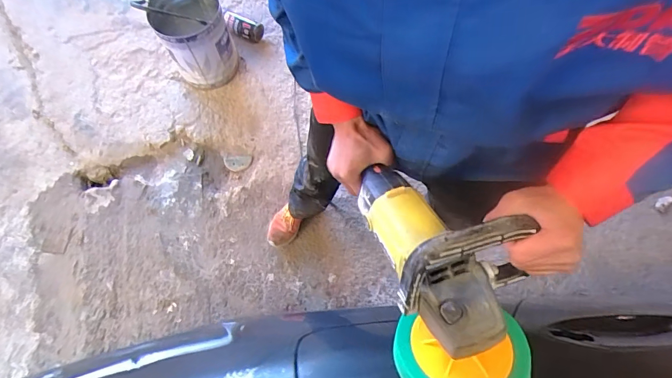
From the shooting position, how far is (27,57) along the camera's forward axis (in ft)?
5.840

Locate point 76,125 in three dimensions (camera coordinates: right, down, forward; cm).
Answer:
(-117.0, -28.5, 166.8)

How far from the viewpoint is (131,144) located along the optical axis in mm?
1658

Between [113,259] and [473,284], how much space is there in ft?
4.836

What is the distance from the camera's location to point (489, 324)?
0.425 metres

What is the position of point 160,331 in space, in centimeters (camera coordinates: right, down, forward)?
(-64.8, 52.4, 139.5)

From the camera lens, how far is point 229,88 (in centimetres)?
168.4

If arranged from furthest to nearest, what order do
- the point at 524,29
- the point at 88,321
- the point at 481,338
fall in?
the point at 88,321, the point at 481,338, the point at 524,29

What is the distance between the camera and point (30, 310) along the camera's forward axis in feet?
4.631

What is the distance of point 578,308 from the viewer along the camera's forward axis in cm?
148.3

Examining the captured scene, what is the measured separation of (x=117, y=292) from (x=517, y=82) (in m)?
1.596

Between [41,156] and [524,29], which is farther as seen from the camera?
[41,156]

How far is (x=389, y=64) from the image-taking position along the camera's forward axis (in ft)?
1.024

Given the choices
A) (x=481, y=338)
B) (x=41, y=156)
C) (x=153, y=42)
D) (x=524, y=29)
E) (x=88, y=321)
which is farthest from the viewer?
(x=153, y=42)

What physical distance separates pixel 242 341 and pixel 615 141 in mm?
569

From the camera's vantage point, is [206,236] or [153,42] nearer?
[206,236]

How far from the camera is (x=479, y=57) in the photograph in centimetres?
26.8

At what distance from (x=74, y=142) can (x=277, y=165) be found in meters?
0.926

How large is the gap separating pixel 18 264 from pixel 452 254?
5.818ft

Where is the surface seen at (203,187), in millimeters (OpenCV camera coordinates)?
(-559, -8, 1585)

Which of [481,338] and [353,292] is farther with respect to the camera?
[353,292]

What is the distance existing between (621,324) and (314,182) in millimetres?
667

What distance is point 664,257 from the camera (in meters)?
1.547
